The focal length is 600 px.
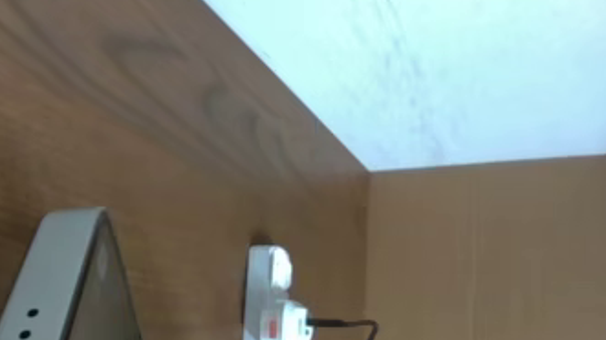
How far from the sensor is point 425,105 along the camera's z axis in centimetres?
82.3

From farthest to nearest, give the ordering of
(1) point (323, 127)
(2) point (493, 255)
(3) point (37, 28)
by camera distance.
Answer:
(2) point (493, 255), (1) point (323, 127), (3) point (37, 28)

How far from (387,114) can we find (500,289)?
34.5cm

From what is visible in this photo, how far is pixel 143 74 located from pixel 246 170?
20.0 centimetres

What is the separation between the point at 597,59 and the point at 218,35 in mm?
411

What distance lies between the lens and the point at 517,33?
0.654m

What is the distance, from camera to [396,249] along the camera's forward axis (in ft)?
3.444

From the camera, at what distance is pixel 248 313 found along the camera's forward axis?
2.012 feet

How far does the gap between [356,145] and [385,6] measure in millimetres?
393

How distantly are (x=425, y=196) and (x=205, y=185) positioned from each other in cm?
57.4

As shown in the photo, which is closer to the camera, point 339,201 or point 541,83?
point 541,83

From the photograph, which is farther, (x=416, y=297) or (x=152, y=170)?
(x=416, y=297)

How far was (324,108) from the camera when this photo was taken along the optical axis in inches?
33.07

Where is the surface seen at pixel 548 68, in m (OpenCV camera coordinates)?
(0.268, -0.111, 0.723)

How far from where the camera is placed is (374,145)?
0.972 meters

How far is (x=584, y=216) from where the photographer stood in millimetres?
952

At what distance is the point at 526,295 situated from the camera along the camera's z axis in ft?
3.128

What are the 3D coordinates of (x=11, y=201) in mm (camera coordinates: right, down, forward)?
(-174, 19, 335)

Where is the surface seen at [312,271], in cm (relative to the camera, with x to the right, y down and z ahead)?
(1.0, 13.9, 81.9)

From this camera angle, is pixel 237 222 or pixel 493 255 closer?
pixel 237 222

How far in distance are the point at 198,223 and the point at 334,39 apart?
0.840ft

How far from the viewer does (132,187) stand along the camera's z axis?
0.450 m

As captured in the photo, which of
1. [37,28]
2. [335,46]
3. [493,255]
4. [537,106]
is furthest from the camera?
[493,255]
